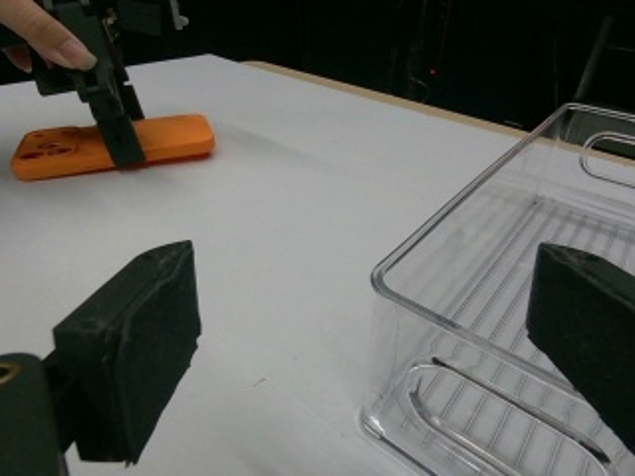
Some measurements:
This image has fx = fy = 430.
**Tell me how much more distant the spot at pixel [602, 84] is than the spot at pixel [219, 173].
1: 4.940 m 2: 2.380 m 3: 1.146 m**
3

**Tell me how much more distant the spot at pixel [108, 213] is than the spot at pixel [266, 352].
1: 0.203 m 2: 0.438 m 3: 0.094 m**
3

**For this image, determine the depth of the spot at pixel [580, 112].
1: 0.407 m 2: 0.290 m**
2

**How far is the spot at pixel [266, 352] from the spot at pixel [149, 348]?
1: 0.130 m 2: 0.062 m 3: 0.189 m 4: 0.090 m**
1

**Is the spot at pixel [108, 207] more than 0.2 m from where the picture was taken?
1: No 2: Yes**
2

